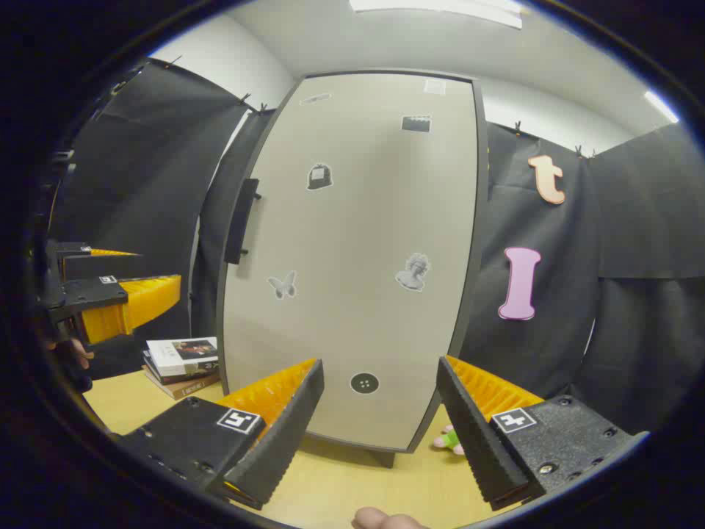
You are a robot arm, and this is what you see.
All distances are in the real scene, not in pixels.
Input: need distance point [468, 198] to point [250, 329]
Output: 15.4 in
Input: How much greater is the camera distance to point [535, 328] than to point [405, 397]?
Output: 16.3 in
Input: From where the camera sits, does point [250, 329] lie nearer than point [468, 198]? Answer yes or no.
Output: no
Input: Point [398, 97] is how far from the camera?
Output: 12.5 in
